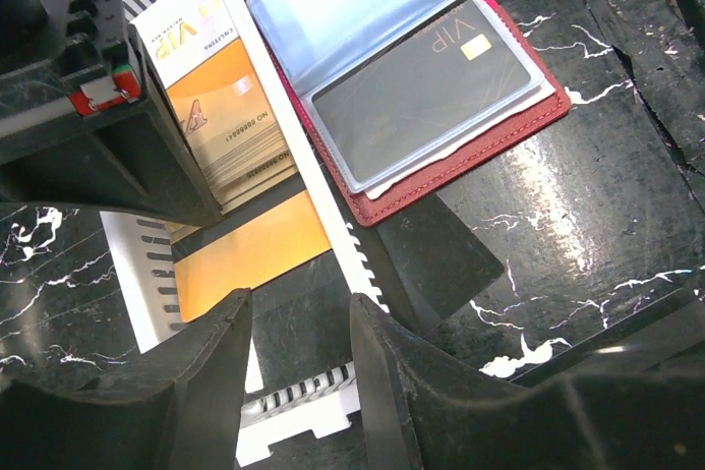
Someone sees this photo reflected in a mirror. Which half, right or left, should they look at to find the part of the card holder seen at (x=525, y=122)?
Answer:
left
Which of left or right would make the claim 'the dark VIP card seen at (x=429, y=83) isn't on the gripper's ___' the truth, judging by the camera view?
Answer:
left
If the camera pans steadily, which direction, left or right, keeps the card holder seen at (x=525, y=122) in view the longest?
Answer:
right
